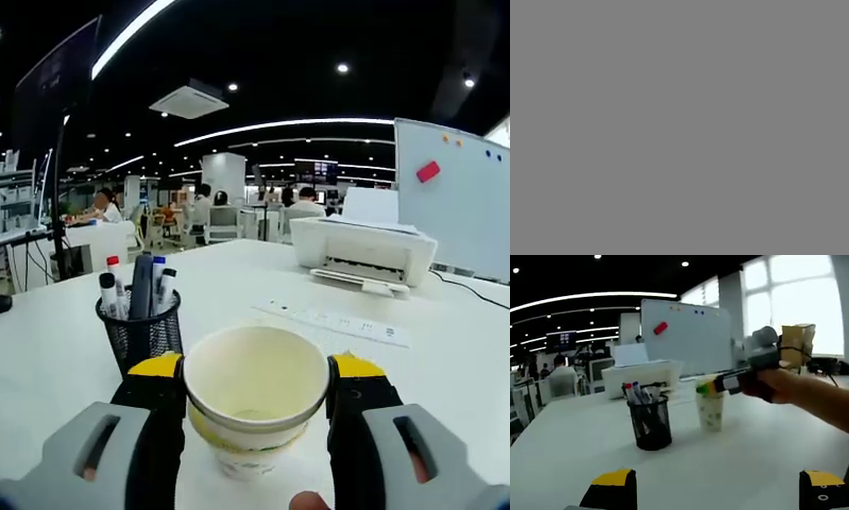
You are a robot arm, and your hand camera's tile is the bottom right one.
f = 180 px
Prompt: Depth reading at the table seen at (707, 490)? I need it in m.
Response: 0.209

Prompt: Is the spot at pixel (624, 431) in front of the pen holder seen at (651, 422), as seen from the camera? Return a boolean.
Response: false

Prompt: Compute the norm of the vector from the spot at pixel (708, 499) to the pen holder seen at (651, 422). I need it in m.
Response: 0.185

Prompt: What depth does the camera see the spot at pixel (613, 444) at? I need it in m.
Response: 0.378

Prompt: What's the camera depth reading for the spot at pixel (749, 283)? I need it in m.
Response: 2.645

